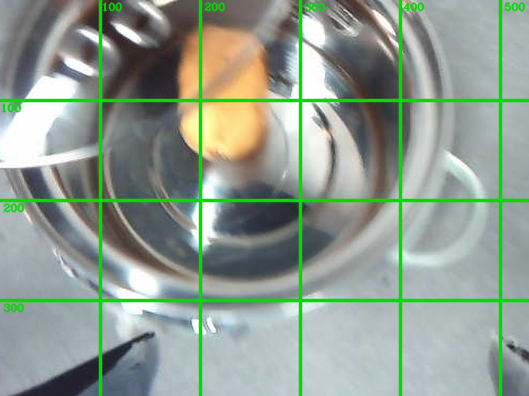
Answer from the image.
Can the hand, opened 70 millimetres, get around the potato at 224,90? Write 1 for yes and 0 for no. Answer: 1
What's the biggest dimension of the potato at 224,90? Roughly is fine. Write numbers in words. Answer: eighty-two millimetres
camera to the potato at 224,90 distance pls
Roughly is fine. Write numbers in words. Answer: two hundred seventy-five millimetres
